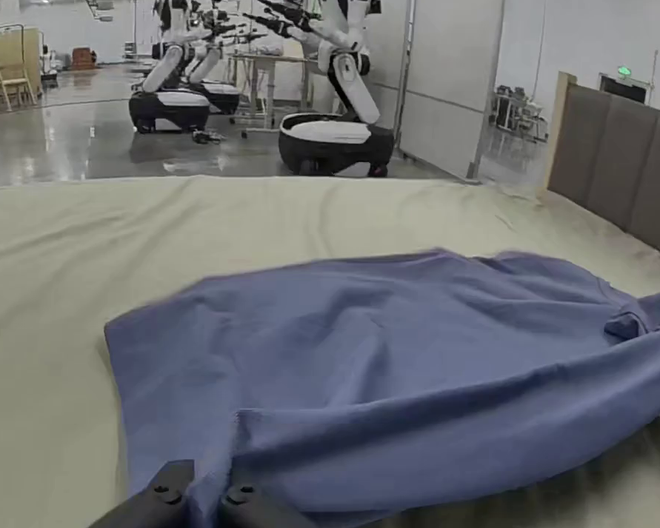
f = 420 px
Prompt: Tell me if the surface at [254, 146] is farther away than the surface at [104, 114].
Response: No.

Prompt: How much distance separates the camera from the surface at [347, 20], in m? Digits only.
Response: 2.25

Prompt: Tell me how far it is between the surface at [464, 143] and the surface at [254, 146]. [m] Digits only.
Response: 1.63

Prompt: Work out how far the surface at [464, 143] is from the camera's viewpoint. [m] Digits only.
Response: 2.92

